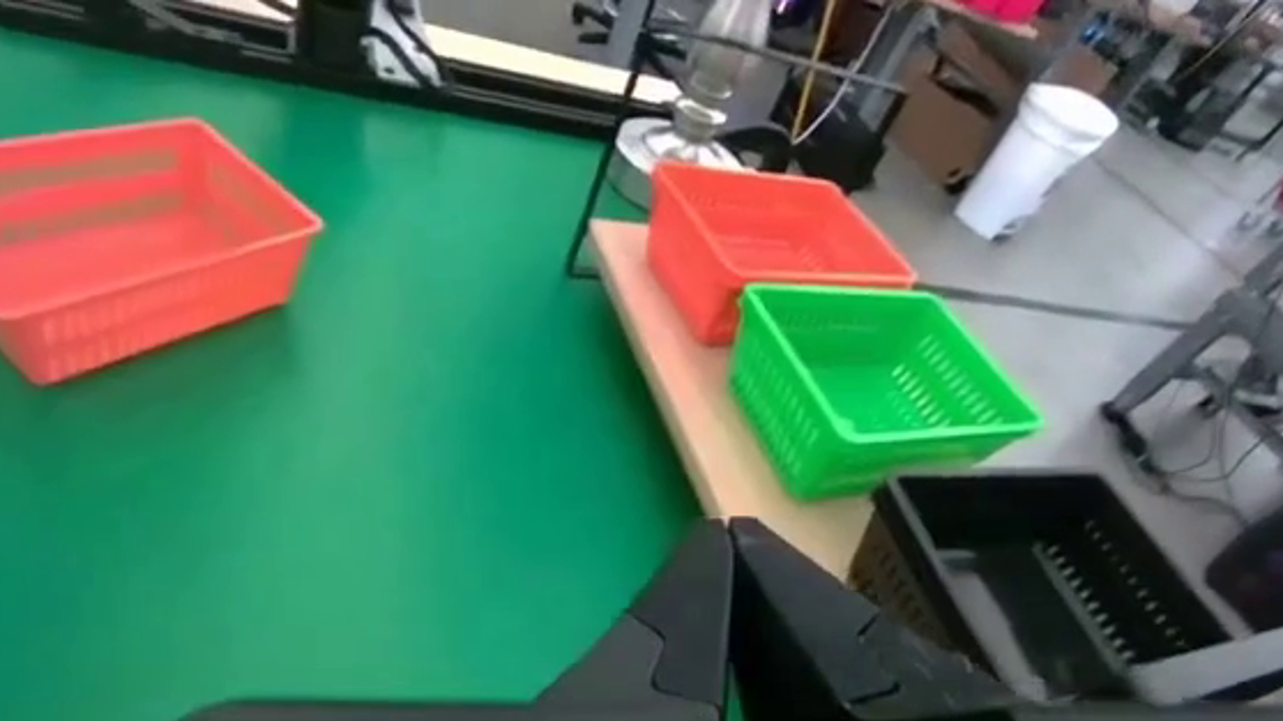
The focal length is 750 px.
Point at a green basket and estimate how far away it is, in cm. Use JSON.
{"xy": [874, 392], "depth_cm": 46.7}
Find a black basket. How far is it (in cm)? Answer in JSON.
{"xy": [1012, 563], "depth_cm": 39.2}
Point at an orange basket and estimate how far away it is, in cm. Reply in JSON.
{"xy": [111, 238], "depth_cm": 40.5}
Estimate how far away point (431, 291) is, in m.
0.471
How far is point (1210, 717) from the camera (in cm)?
3.4
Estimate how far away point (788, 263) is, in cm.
53.9
